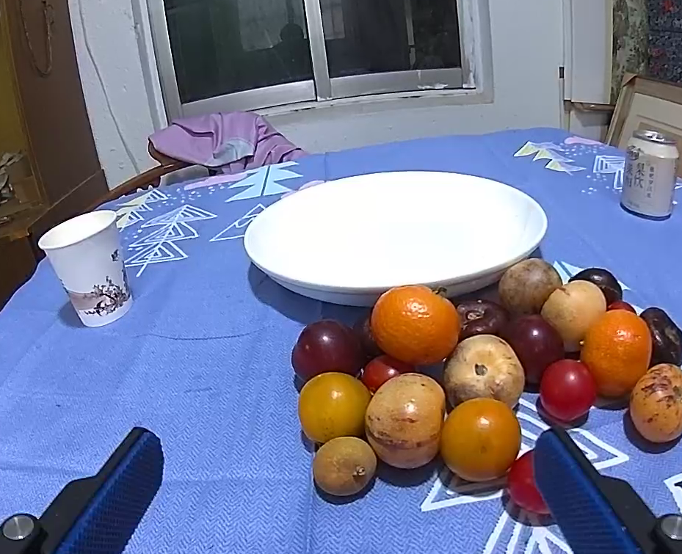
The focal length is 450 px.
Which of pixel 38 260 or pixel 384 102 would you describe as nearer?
pixel 38 260

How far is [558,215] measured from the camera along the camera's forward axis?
44.3 cm

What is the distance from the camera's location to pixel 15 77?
857 millimetres

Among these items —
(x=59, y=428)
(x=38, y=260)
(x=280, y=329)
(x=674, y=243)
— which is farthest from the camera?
(x=38, y=260)

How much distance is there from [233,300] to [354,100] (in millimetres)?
1298

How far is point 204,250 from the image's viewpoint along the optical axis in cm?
45.9

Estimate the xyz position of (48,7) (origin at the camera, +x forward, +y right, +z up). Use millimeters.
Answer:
(969, -880, 832)

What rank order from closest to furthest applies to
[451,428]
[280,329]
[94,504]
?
[94,504], [451,428], [280,329]

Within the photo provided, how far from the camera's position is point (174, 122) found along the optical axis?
3.902 feet

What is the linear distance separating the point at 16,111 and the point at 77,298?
0.966 meters

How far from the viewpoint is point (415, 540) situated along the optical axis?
0.547ft

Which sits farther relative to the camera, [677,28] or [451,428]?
[677,28]

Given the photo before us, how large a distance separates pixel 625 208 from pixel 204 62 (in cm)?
147.8

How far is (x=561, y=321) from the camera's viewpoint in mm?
243

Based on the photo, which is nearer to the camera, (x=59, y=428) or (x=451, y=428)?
(x=451, y=428)

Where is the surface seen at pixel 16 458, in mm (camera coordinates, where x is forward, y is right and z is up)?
(216, -209, -112)

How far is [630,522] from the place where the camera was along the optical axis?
0.202ft

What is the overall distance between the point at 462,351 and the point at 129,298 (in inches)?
11.65

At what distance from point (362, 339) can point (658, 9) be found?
1806 mm

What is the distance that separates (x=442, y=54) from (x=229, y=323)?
152.4 centimetres

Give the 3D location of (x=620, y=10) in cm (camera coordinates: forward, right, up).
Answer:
(124.9, 104.7, 103.5)

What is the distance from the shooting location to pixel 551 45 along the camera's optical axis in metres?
1.370

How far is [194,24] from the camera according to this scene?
1383 mm
